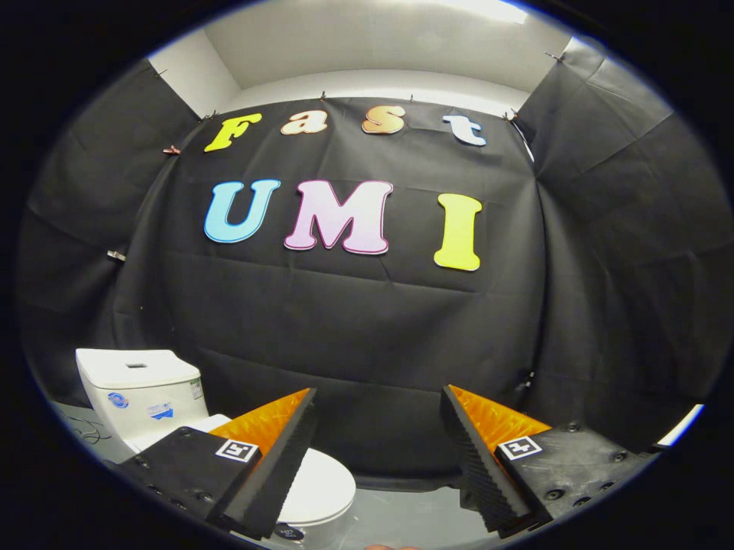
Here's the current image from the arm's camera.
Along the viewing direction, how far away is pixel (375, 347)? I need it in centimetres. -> 73.9 cm.
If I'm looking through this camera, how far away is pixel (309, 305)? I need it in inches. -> 30.9 in.
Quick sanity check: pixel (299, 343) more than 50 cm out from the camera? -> Yes.
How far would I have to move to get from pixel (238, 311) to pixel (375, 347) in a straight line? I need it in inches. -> 19.6 in.
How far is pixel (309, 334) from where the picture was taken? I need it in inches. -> 30.0 in.
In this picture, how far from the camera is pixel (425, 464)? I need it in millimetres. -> 617 mm.
